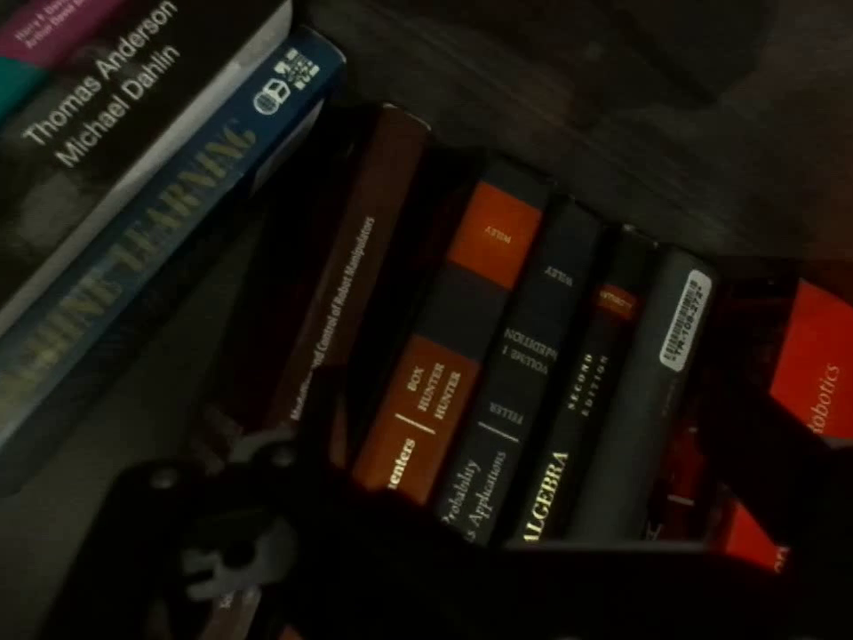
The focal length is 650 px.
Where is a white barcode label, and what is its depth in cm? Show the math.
Pixel: (698, 285)
Endpoints: (669, 367), (703, 274)
Size in the image = sqrt((703 - 669)^2 + (367 - 274)^2) = 99 px
Actual size ≈ 4.4 cm
Depth = focal length * actual size / size in the image = 650 * 4.4 / 99 = 28.9 cm
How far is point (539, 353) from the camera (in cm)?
26.5
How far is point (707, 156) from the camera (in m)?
0.221
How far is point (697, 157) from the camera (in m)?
0.224
